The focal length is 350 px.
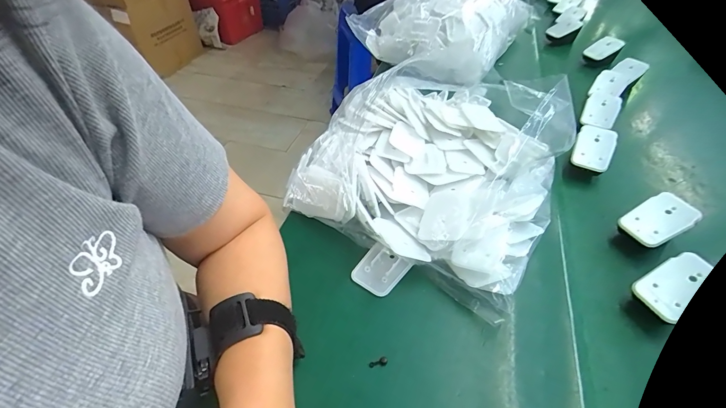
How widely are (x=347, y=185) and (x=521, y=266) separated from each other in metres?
0.181

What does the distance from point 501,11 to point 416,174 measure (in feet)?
1.257

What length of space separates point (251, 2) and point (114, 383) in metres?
2.437

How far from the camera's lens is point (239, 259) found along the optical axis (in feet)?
0.905

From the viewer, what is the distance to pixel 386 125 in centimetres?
46.0

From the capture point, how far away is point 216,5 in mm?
1971

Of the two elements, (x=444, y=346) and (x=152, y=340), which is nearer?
(x=152, y=340)

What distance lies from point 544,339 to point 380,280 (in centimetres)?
14.8

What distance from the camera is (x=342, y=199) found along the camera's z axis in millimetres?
361

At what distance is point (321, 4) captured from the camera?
1.934m

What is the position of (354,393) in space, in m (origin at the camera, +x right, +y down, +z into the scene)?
(-0.007, 0.148, 0.274)

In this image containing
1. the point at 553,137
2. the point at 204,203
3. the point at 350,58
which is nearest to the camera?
the point at 204,203

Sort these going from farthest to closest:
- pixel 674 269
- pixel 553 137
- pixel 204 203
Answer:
pixel 553 137, pixel 674 269, pixel 204 203

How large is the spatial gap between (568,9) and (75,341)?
879 mm

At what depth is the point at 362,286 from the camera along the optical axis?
336 millimetres

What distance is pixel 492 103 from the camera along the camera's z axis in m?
0.476

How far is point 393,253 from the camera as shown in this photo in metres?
0.350

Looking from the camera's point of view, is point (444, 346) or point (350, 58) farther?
point (350, 58)

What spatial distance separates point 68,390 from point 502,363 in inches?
10.86

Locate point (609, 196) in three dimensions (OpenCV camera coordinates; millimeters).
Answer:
(288, -9, 409)

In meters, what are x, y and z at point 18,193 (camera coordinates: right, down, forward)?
(-0.131, -0.004, 0.134)

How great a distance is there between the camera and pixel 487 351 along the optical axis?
11.43 inches

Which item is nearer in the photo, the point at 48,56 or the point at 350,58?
the point at 48,56
